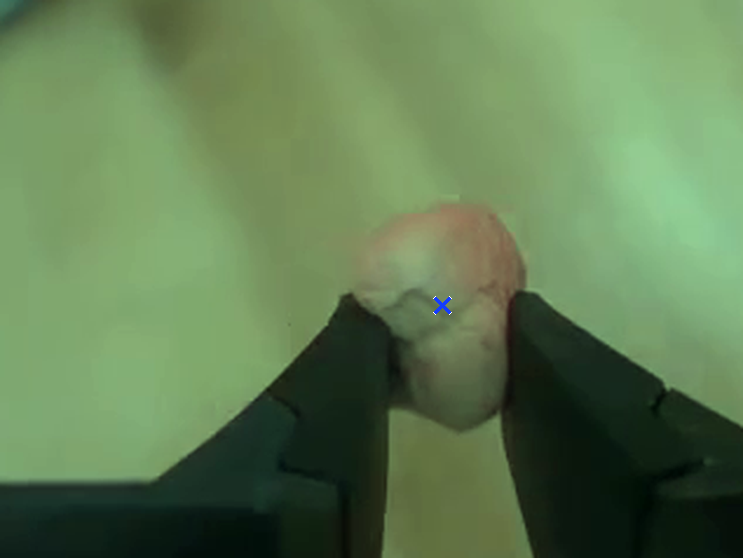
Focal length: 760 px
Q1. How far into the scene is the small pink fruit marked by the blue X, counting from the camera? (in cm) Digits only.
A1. 9.6

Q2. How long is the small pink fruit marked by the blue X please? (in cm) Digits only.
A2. 2.8

